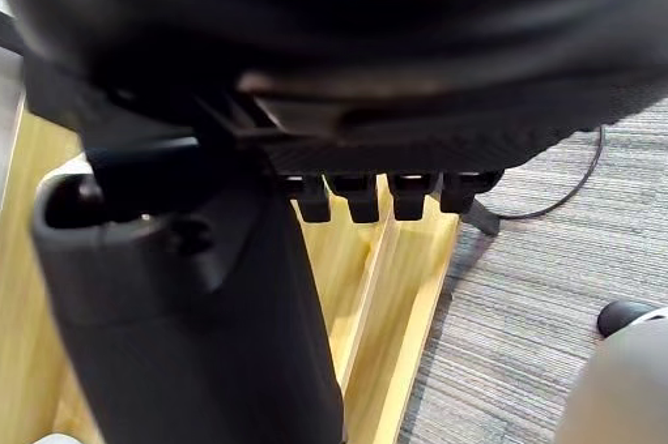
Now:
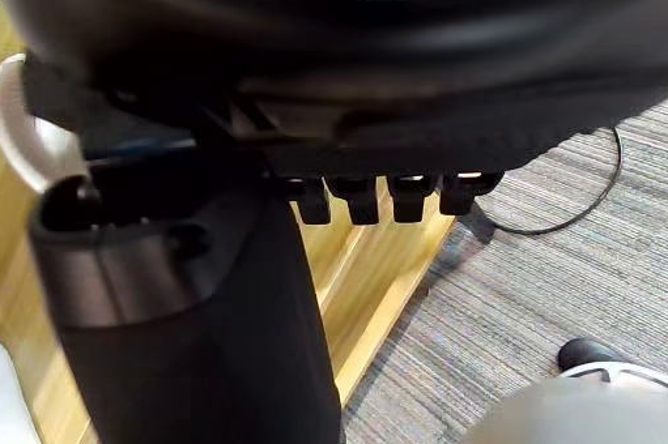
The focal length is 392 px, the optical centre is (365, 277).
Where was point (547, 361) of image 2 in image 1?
[587, 332]
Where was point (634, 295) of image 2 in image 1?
[654, 247]
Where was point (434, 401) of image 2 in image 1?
[487, 401]
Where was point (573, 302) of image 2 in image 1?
[596, 269]
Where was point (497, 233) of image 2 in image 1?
[503, 223]
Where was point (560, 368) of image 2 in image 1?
[603, 336]
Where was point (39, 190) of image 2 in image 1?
hidden
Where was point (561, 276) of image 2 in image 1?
[577, 247]
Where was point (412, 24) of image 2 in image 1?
on the gripper
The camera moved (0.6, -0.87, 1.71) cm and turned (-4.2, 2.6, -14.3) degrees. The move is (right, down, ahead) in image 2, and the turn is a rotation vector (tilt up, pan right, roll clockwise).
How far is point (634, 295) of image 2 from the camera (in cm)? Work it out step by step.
Match in image 1: (654, 247)
Lens distortion: small
With the camera's turn undone = (654, 247) rotated by (4.2, -2.6, 14.3) degrees = (630, 288)
Disparity in y = 288 - 295 = -7 px, too small to triangulate
Depth by eye ≈ 49.5 cm
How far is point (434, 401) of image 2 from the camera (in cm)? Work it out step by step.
Match in image 1: (487, 401)
Lens distortion: small
With the camera's turn undone = (487, 401) rotated by (4.2, -2.6, 14.3) degrees = (436, 392)
Disparity in y = 392 - 401 = -9 px, too small to triangulate
Depth by eye ≈ 59.6 cm
